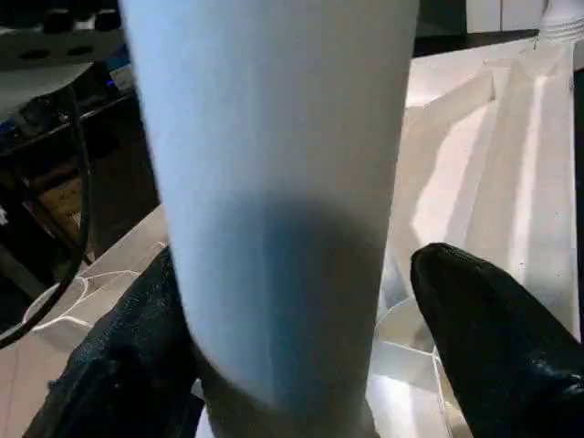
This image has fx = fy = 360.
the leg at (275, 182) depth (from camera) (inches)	2.0
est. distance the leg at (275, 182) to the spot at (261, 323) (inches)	1.0
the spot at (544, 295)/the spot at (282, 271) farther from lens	spot at (544, 295)
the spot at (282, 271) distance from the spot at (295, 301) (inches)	0.3
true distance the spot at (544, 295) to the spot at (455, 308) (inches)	7.0
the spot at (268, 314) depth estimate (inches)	2.4
